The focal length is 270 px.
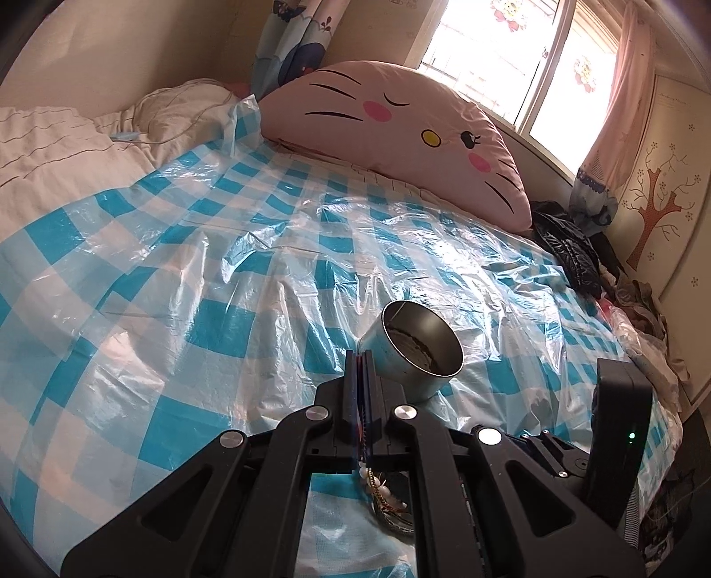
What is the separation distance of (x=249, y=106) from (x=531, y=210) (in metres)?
1.109

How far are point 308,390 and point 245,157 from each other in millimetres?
599

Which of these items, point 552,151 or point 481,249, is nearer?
point 481,249

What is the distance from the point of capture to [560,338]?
0.395 meters

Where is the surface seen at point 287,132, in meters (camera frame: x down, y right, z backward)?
(-0.484, -0.201, -0.729)

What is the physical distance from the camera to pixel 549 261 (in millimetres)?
823

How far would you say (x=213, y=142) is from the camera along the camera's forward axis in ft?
1.579

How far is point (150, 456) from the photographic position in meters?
0.109

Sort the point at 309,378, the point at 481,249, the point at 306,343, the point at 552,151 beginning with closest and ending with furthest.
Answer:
1. the point at 309,378
2. the point at 306,343
3. the point at 481,249
4. the point at 552,151

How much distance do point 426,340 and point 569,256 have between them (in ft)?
3.044

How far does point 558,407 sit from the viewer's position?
0.931 feet

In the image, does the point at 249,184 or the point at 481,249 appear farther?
the point at 481,249

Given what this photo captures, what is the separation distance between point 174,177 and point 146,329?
304 millimetres

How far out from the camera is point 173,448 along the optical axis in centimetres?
12.4

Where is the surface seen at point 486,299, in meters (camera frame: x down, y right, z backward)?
(0.016, 0.228, -0.432)

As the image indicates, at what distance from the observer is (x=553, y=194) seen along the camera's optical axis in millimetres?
1100

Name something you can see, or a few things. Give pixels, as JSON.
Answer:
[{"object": "cream quilt", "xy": [66, 147]}]

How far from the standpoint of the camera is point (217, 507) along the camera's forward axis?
40mm
